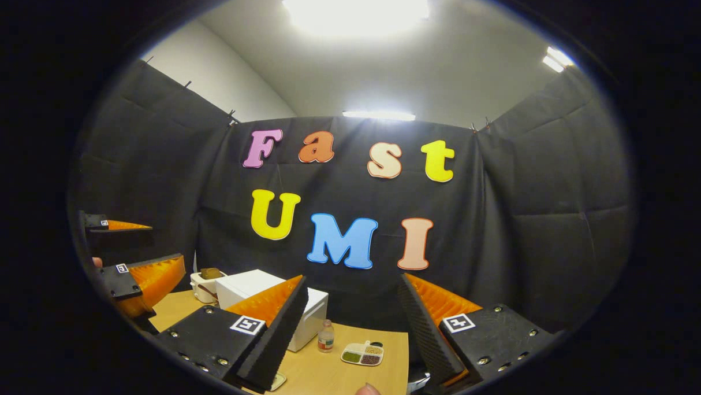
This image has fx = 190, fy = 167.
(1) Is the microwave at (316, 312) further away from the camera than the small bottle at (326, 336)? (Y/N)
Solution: Y.
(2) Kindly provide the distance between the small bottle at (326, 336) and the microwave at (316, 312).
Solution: 12.1 cm.
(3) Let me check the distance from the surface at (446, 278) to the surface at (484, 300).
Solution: 25.6 cm.
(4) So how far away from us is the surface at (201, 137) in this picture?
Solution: 109.9 cm.
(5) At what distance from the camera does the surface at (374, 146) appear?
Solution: 106.4 cm.
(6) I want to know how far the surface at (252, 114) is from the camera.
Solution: 230.4 cm.
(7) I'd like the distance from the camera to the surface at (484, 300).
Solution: 53.8 cm.
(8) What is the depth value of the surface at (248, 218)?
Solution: 103.9 cm.
